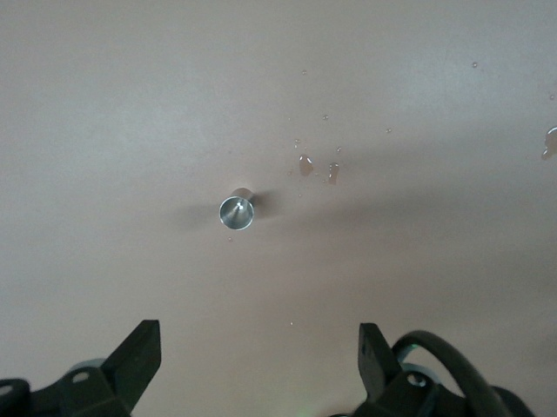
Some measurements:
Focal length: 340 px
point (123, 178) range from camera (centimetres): 57.2
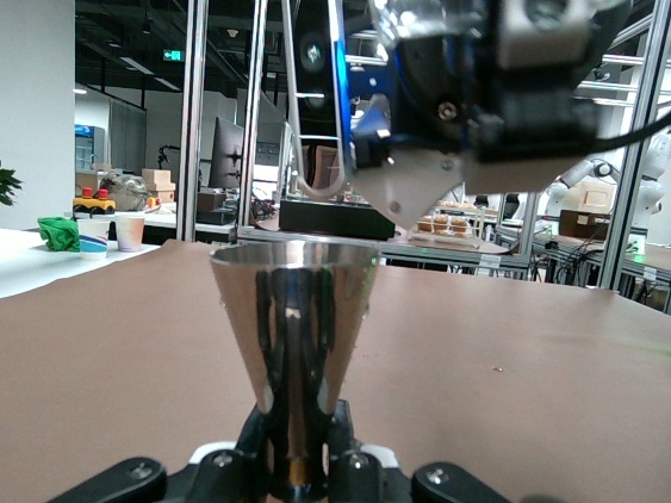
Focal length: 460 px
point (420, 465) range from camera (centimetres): 34.8
